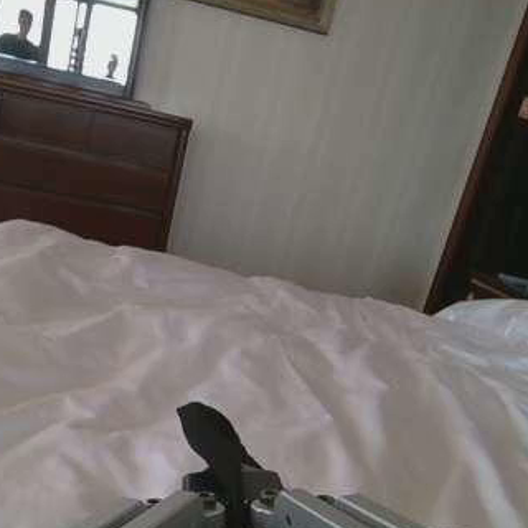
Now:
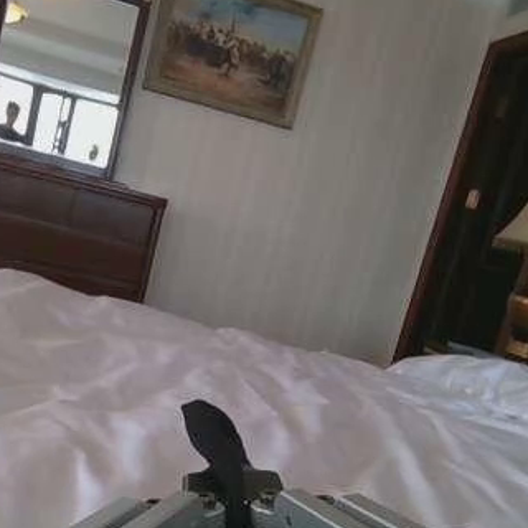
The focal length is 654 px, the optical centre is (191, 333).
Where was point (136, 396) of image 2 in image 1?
[163, 400]
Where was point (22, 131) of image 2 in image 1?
[36, 41]
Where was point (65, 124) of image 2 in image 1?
[81, 32]
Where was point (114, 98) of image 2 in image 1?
[133, 1]
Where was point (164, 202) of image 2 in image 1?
[189, 122]
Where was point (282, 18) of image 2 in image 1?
out of view
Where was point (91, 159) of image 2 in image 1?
[110, 72]
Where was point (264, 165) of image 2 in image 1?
[297, 77]
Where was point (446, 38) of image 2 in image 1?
out of view
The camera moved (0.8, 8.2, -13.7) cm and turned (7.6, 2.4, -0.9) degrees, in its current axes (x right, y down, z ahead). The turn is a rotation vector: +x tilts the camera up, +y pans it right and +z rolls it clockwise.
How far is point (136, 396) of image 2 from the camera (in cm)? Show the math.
Same point in image 1: (163, 400)
Lens distortion: small
With the camera's turn undone = (163, 400) rotated by (-7.6, -2.4, 0.9) degrees = (133, 489)
Shift in y = 489 − 396 = 93 px
Pixels from centre = 489 − 333 = 156 px
Depth = (focal length × move down − pixels from centre × move ahead) ÷ shift = (654 × 8.2 − 156 × (-13.7)) ÷ 93 = (5362.8 − (-2137.2)) ÷ 93 = 7500 ÷ 93 = 80.6 cm
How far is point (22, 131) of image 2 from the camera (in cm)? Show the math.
Same point in image 1: (36, 41)
Lens distortion: small
With the camera's turn undone = (36, 41) rotated by (-7.6, -2.4, 0.9) degrees = (19, 135)
Shift in y = 135 − 131 = 4 px, too small to triangulate
Depth ≈ 315.5 cm
